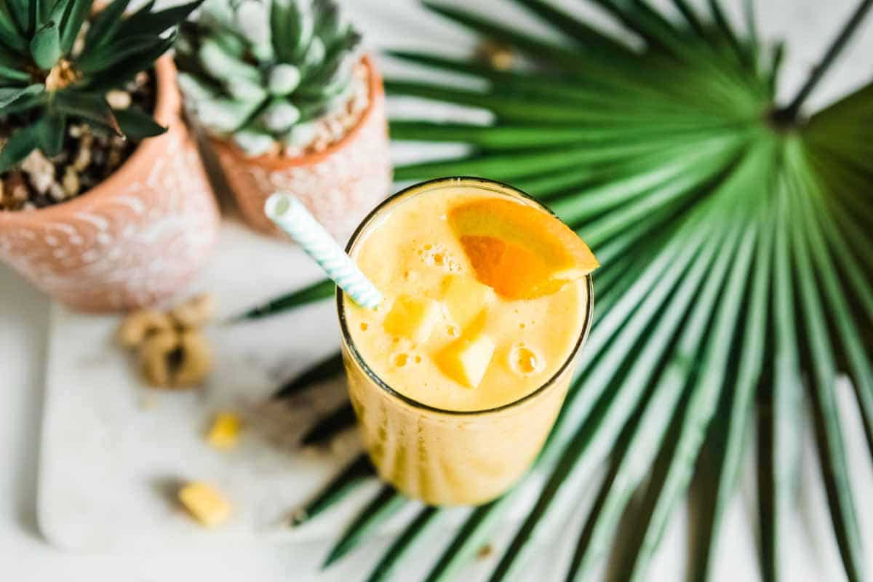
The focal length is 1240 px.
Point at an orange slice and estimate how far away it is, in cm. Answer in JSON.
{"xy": [519, 247], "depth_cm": 42.8}
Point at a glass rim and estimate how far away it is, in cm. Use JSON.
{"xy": [402, 396], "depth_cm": 40.6}
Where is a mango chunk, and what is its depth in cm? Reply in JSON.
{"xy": [412, 318], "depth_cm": 42.6}
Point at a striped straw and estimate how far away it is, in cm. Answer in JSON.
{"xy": [321, 248], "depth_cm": 37.5}
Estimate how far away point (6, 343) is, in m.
0.555
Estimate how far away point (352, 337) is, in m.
0.419
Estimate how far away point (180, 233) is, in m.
0.520
